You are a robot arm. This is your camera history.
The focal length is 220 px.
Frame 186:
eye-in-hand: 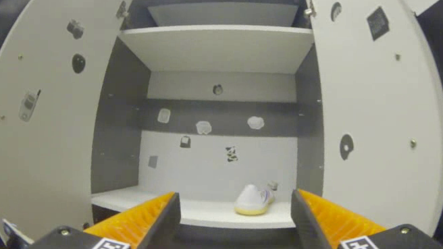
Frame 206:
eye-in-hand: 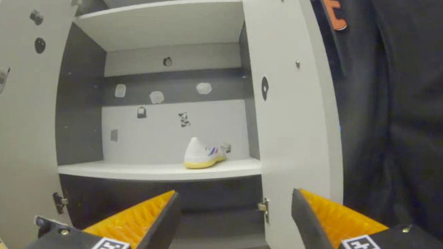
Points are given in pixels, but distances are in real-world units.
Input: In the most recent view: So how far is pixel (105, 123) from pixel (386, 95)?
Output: About 126.2 centimeters apart.
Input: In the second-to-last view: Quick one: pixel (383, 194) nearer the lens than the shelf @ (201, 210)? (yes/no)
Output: yes
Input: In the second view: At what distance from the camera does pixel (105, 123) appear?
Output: Somewhere near 69.5 centimeters.
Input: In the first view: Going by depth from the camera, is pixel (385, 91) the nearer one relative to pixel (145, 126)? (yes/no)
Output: yes
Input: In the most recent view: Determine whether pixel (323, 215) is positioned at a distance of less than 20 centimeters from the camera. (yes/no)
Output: yes
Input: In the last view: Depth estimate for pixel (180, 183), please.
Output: I'd estimate 68.1 centimeters.
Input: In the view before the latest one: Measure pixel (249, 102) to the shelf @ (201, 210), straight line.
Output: 40.5 centimeters or so.
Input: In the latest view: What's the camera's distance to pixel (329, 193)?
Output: 16.2 centimeters, roughly.
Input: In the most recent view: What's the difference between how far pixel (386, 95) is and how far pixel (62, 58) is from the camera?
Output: Pixel (386, 95) sits 42.3 centimeters further back.
